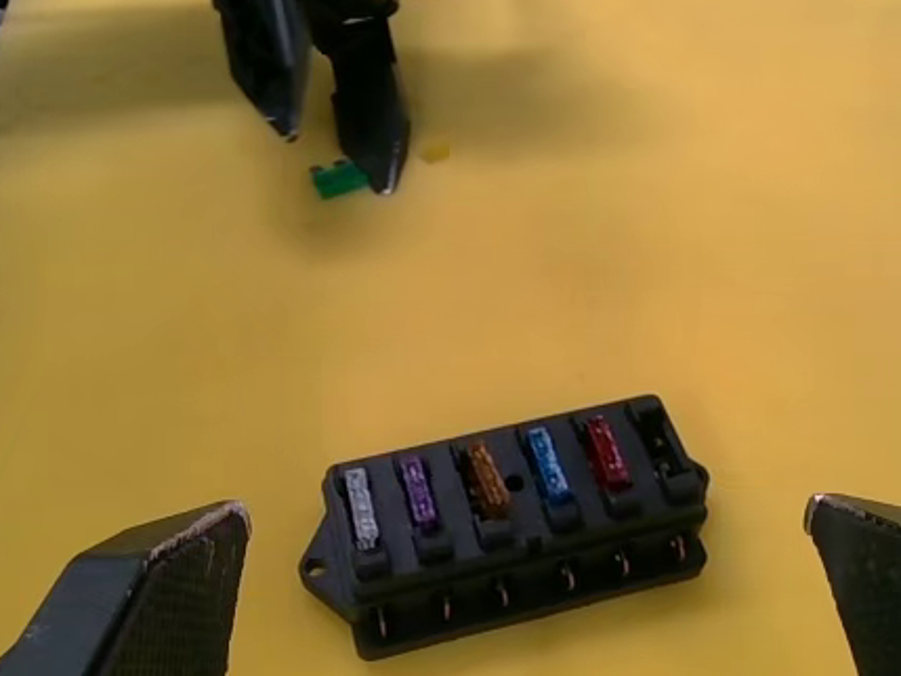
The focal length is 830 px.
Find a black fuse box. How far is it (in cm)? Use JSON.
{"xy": [505, 525], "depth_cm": 19.0}
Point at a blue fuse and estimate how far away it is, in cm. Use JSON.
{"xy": [551, 477], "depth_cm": 19.6}
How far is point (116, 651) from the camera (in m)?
0.066
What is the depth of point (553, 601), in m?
0.201
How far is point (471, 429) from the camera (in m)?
0.246
